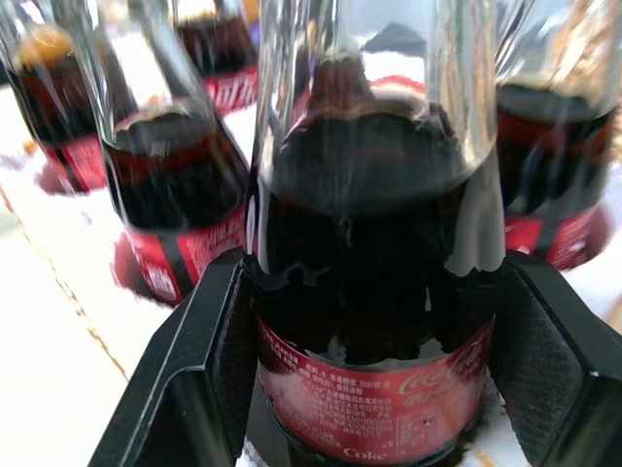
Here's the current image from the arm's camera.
Q1. Which one is farther, camera-wise: the spot at pixel (222, 440) or the spot at pixel (486, 382)? Tell me briefly.
A1. The spot at pixel (486, 382), by depth.

Q2. From the camera, how far is the spot at pixel (339, 414)? Tell me briefly.
A2. Its depth is about 6.9 centimetres.

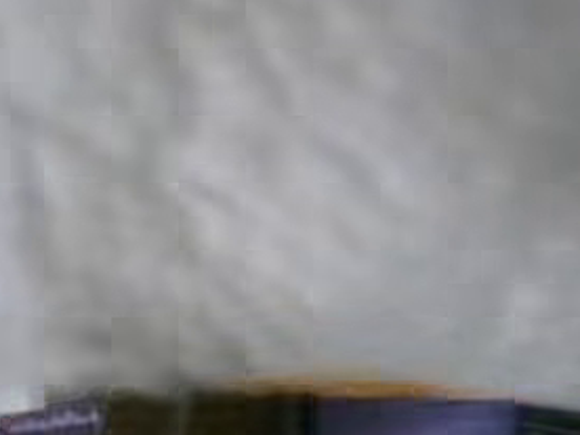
Q3. From the camera, how far is the spot at pixel (135, 32)? Tell me briefly.
A3. Its depth is about 4.7 centimetres.

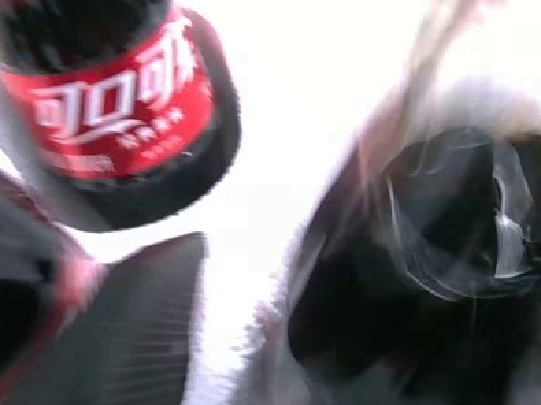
Q4. From the camera, how far is the spot at pixel (233, 66)? Tell me briefly.
A4. Its depth is about 16.2 centimetres.

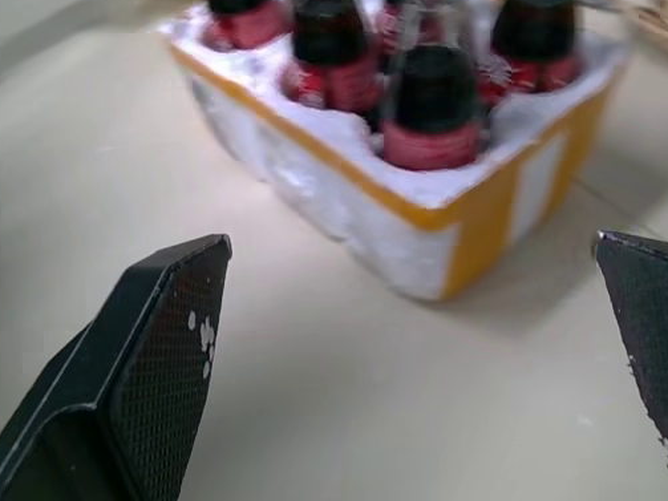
Q5. From the camera, how far is the spot at pixel (497, 33)? Tell me briefly.
A5. Its depth is about 27.0 centimetres.

